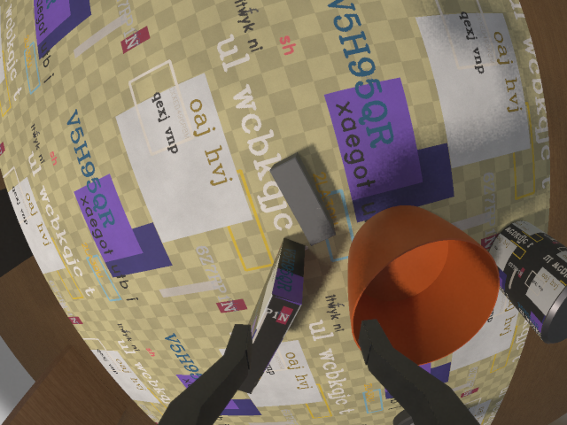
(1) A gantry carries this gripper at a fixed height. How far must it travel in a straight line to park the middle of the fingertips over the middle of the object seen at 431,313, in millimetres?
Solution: 86 millimeters
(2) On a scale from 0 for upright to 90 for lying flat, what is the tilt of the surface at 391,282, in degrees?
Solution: 90 deg
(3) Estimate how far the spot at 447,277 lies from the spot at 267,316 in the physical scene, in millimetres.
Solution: 171 millimeters
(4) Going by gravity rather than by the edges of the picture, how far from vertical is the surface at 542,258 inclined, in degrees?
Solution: 0 deg
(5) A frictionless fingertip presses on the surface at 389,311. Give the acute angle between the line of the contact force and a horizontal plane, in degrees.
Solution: 7 deg
